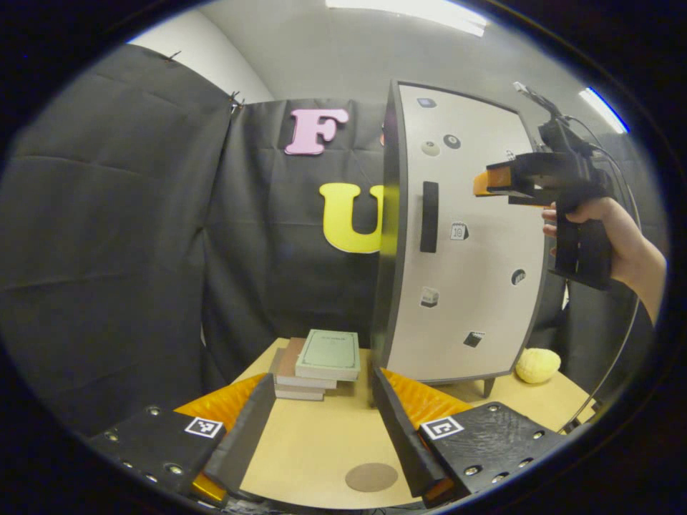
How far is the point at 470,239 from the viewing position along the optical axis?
0.406m

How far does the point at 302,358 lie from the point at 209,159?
994 millimetres

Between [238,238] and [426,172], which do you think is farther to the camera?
[238,238]

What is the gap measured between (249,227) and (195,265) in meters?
0.293

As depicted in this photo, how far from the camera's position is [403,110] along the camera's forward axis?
405 mm

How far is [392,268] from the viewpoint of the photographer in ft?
1.508

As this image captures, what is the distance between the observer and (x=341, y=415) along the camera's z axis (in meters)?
0.466

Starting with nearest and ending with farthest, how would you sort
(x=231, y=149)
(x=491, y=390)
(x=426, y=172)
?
(x=426, y=172) → (x=491, y=390) → (x=231, y=149)

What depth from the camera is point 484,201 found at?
399 millimetres

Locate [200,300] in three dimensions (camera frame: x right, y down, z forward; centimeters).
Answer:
(-58.3, 20.1, 78.6)

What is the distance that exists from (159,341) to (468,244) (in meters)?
0.981

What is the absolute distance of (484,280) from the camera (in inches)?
16.16

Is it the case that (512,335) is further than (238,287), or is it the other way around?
(238,287)

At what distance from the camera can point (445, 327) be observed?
1.390 ft

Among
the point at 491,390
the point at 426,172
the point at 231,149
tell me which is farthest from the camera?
the point at 231,149

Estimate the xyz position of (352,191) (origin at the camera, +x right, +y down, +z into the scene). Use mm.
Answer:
(40, -307, 901)

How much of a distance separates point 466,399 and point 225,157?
145.1cm

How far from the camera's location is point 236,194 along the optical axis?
87.3 centimetres

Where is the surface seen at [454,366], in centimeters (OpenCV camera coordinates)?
(26.2, 28.2, 42.9)

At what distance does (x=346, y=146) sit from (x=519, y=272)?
2.925ft

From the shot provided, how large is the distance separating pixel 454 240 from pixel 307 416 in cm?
58.6

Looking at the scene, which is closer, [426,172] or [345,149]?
[426,172]

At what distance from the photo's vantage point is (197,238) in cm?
81.2
